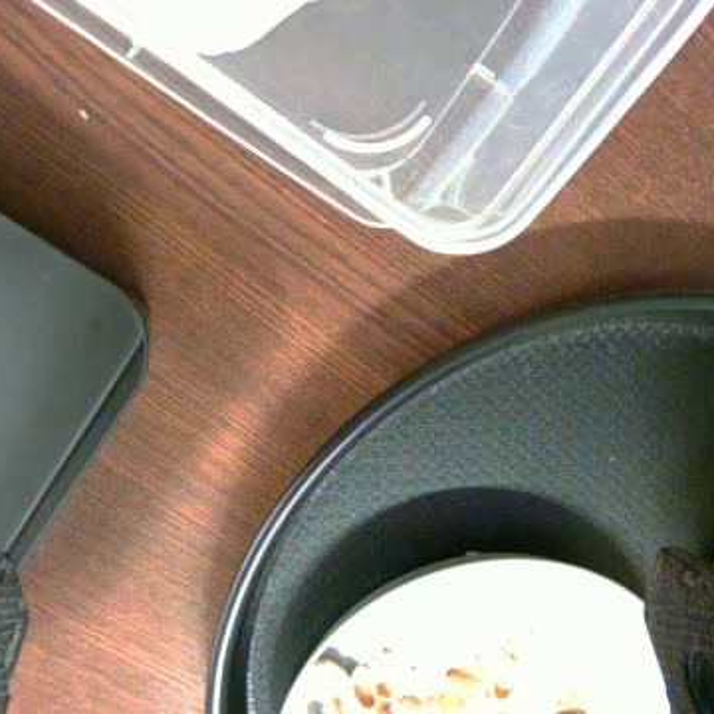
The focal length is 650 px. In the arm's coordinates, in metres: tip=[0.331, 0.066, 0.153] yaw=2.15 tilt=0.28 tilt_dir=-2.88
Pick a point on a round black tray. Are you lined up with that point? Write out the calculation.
Round black tray: pixel (588, 439)
Where the gripper would land: (302, 363)
Error right in the image ≈ 0.120 m
Error up in the image ≈ -0.033 m
Image right, in the arm's axes = (cos(yaw), sin(yaw)) = (cos(2.15), sin(2.15)) = (-0.547, 0.837)
Image up, in the arm's axes = (-sin(yaw), cos(yaw)) = (-0.837, -0.547)
Move = error right × image right + error up × image up = 0.120 × (-0.547, 0.837) + (-0.033) × (-0.837, -0.547) = (-0.038, 0.118) m
Target = tip + move = (0.331, 0.066) + (-0.038, 0.118) = (0.293, 0.184) m
Length of the move = √((-0.038)² + 0.118²) = 0.124 m
Lined up (within 0.02 m)? 0.124 ≥ 0.02, so no
